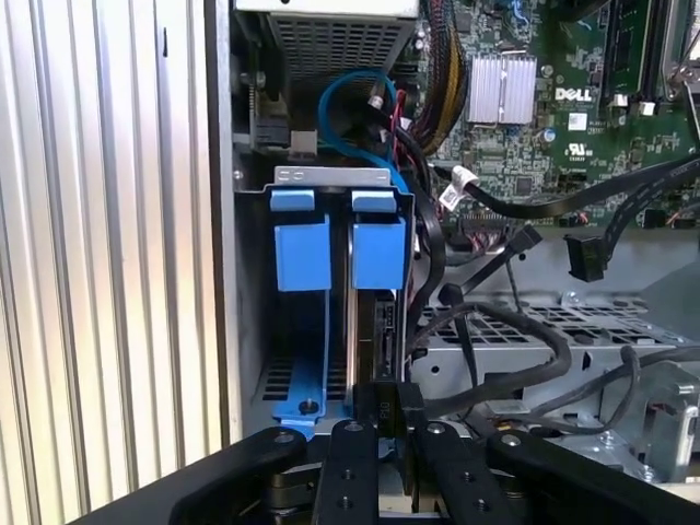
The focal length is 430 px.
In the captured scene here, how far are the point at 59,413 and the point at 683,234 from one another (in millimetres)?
505

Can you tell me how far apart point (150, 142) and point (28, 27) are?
103mm

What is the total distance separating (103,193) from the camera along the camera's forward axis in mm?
305

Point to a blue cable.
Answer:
[350, 98]

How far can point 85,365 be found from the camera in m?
0.326

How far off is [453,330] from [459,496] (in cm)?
18.8

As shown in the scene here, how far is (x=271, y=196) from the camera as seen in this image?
0.552 ft

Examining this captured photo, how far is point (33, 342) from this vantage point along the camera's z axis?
320 millimetres

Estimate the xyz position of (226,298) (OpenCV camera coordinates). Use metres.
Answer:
(-0.045, 0.011, 0.158)

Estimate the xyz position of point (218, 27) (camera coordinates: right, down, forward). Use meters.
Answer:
(-0.043, -0.078, 0.140)

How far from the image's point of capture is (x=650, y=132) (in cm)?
30.6

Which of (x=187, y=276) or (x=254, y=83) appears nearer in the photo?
(x=254, y=83)

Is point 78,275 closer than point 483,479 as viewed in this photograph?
No

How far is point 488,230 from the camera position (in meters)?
0.307

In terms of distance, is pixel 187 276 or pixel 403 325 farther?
pixel 187 276

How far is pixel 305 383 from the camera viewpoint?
9.48 inches

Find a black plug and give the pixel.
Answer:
(388, 397)

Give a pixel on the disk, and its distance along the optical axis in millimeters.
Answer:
[378, 254], 171 millimeters

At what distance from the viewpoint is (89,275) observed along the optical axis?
31.5 cm

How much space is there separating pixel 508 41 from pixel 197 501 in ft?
1.031
